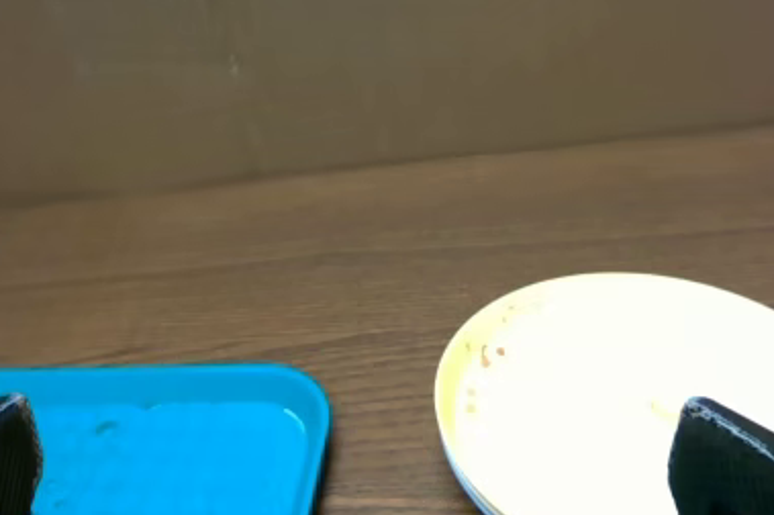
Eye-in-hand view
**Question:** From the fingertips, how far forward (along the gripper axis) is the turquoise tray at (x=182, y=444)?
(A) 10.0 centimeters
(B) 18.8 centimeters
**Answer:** (B)

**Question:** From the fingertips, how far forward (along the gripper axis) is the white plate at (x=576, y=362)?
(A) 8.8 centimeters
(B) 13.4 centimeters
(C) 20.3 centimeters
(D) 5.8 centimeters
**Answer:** (C)

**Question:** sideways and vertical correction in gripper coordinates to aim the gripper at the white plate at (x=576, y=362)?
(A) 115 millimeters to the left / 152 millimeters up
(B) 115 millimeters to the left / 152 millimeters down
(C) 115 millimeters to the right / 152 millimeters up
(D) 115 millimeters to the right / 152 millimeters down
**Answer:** (D)

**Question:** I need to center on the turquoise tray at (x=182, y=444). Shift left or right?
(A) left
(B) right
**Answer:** (A)

